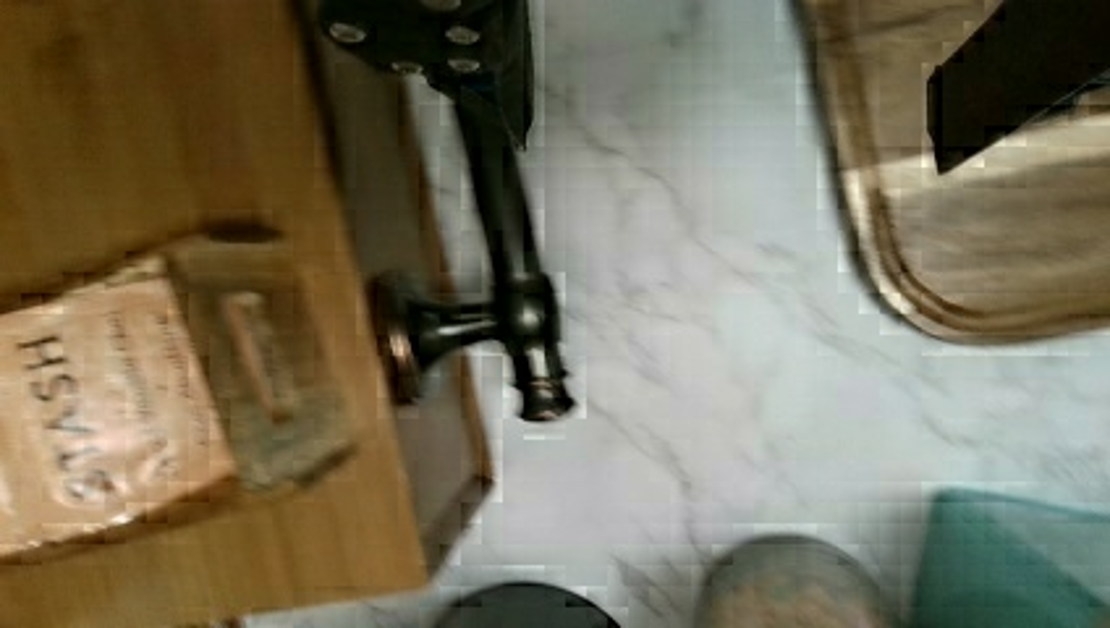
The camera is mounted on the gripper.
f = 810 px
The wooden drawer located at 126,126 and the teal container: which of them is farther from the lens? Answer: the teal container
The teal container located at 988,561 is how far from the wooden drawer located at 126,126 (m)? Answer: ~0.381 m
